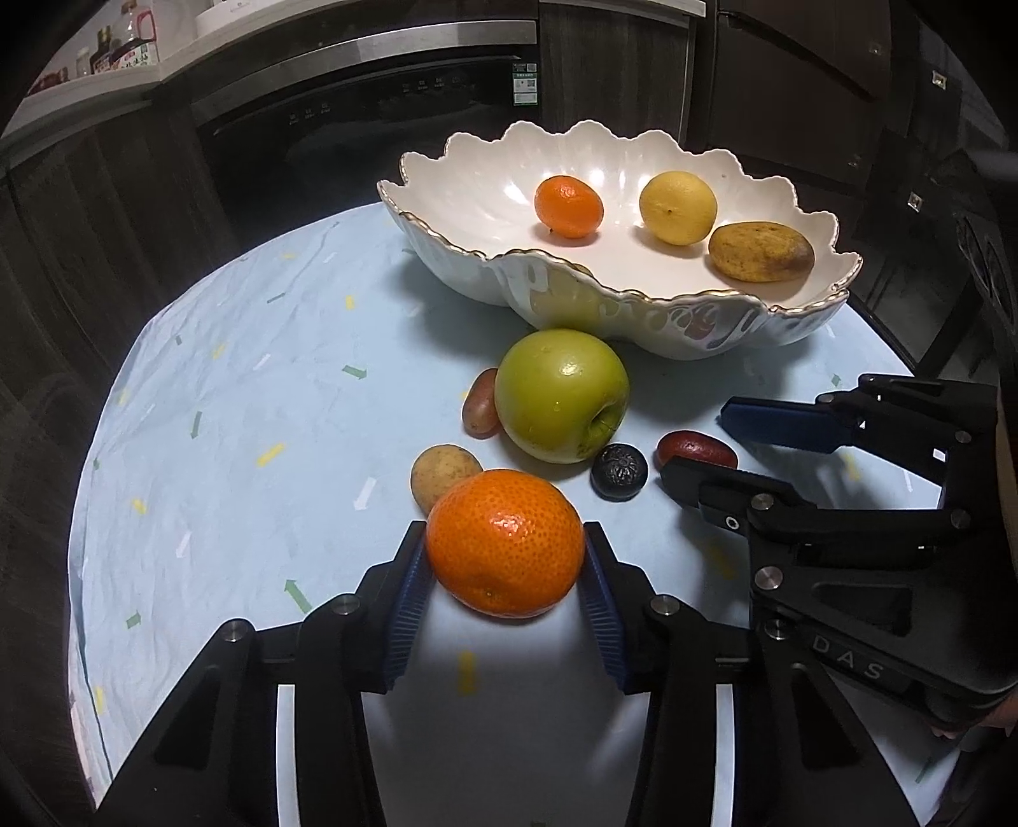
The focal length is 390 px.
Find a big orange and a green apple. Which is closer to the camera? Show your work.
Big orange: at (503, 541), depth ≈ 9.4 cm
Green apple: at (560, 383), depth ≈ 12.2 cm
Depths: 9.4 < 12.2
Closer: big orange
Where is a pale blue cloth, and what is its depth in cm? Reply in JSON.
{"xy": [323, 357], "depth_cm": 19.3}
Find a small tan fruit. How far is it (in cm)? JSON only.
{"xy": [747, 250], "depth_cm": 18.2}
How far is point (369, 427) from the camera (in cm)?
16.4
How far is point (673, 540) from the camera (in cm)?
12.9
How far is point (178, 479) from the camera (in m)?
0.15
